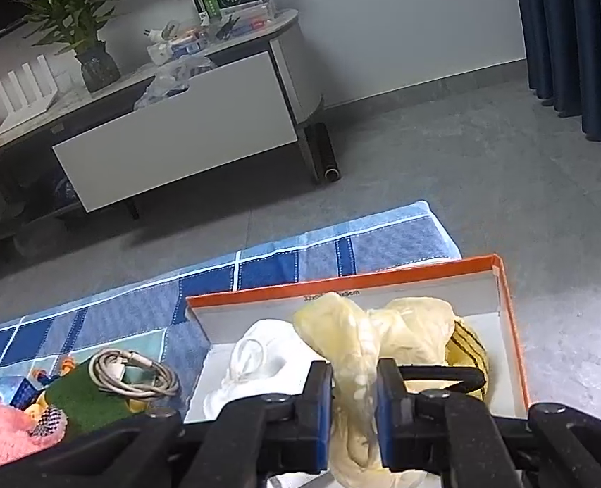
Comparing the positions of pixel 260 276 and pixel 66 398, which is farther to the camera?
pixel 260 276

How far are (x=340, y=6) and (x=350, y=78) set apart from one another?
0.823 ft

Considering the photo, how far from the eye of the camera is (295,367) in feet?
1.023

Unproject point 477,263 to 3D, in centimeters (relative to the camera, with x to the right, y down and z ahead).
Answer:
(11.5, 1.2, 33.0)

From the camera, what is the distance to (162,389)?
0.366 m

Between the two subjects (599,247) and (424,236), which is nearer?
(424,236)

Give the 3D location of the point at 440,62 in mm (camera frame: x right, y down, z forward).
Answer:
(457, -610, 1645)

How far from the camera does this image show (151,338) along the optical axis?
45.7 cm

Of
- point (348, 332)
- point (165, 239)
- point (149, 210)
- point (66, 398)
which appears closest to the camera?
point (348, 332)

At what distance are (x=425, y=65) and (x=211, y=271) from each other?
54.72 inches

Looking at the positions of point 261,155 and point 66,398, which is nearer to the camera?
point 66,398

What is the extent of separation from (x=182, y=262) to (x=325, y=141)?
23.64 inches

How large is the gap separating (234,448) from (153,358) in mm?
381

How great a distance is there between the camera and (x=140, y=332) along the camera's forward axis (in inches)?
18.71

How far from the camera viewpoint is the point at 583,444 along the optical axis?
0.247ft

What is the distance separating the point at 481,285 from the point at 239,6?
1.335 metres

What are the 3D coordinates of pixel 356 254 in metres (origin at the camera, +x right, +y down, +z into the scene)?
(0.050, 0.009, 0.465)

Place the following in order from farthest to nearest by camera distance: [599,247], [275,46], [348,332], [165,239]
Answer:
[165,239]
[275,46]
[599,247]
[348,332]

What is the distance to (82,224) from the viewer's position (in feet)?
5.842

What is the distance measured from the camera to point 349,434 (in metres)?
0.129

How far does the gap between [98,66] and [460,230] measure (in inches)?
42.98

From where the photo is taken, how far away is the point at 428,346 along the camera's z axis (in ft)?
0.453

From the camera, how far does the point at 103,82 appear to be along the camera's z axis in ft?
4.623
